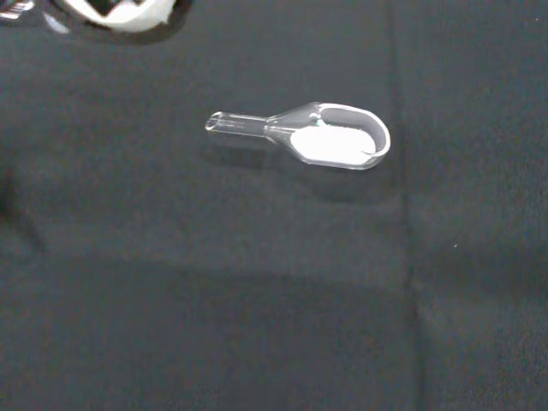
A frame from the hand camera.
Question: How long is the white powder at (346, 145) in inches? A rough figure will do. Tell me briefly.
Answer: Maybe 2 inches.

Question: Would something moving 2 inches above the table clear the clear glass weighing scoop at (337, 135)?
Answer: Yes.

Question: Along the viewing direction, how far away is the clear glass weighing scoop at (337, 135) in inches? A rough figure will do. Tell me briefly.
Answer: Roughly 12 inches from the viewpoint.

